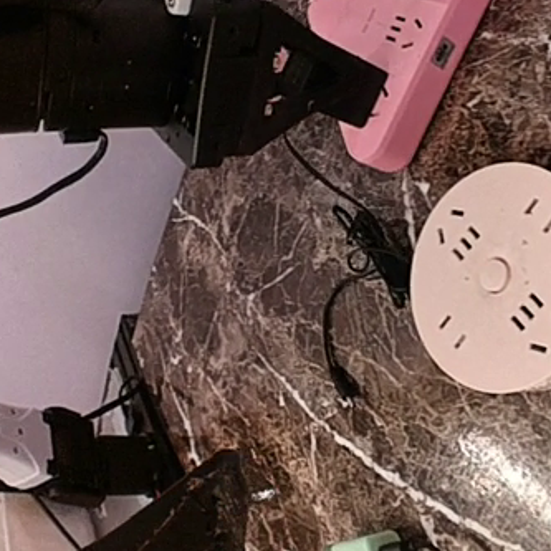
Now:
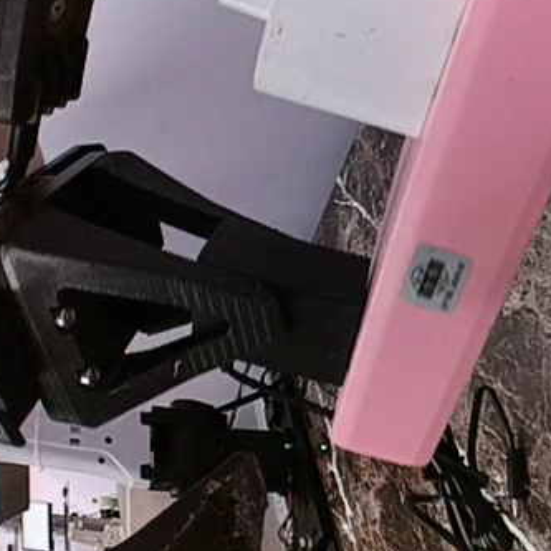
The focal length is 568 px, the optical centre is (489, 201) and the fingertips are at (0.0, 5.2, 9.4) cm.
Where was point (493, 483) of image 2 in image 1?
[323, 408]
